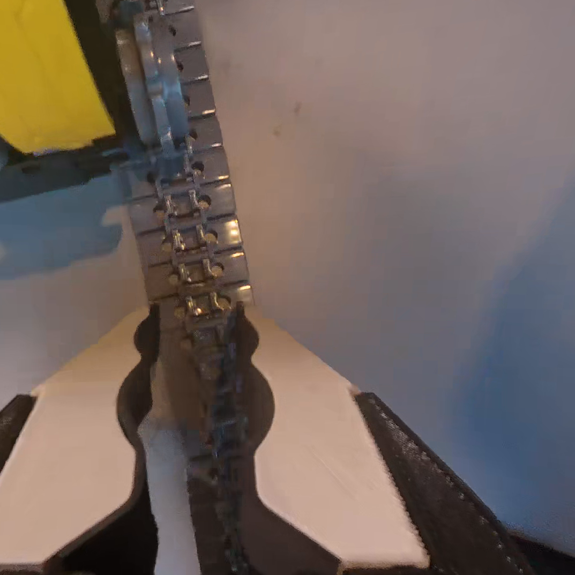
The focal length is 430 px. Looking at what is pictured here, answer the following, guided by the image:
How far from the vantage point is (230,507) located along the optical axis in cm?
14.4

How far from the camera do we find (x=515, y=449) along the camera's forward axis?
7.00 inches

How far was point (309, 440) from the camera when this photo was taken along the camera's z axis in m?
0.083

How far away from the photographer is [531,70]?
192 mm

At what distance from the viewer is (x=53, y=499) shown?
0.199ft

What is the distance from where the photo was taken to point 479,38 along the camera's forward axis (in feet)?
0.620

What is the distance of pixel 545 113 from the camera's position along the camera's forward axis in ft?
0.628

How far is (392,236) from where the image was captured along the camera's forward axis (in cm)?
17.6

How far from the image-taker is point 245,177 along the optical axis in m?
0.167
